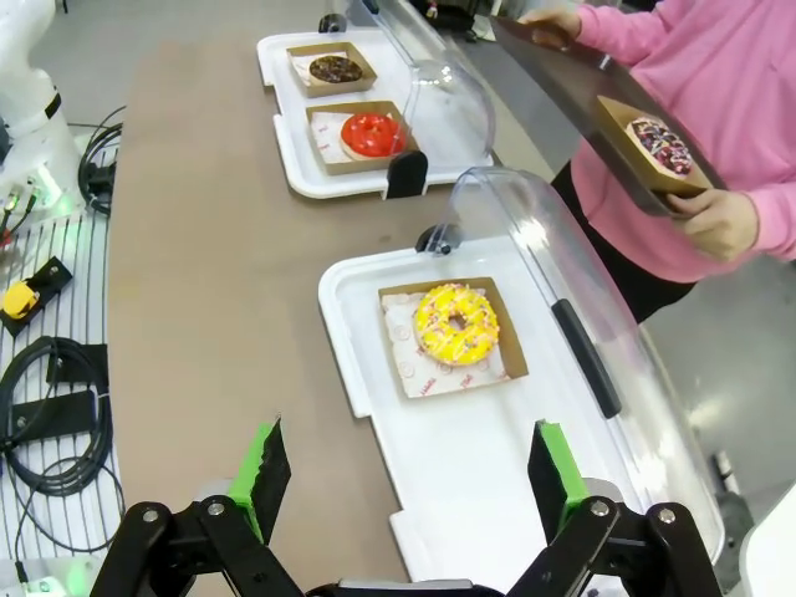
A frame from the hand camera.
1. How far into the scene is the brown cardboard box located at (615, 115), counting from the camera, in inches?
17.6
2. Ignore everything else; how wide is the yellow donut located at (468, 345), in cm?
9.3
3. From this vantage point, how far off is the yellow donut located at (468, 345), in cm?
47.5
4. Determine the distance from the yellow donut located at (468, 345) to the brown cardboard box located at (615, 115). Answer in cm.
32.0
